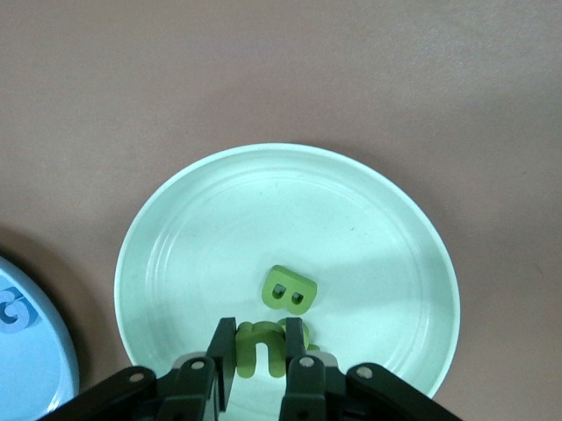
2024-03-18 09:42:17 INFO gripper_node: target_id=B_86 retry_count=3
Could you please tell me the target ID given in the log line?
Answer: The target ID is B_86.
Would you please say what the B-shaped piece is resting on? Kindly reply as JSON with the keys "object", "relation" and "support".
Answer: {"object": "B-shaped piece", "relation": "on", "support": "pale green plate"}
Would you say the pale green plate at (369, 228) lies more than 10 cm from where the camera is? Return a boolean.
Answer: True
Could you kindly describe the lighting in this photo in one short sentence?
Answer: The lighting is fairly soft, with gentle shadows around the plates.
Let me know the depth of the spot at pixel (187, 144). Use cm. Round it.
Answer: 21
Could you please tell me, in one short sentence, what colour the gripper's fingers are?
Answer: The gripper's fingers are black.
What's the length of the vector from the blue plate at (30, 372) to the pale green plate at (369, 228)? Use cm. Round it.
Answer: 27
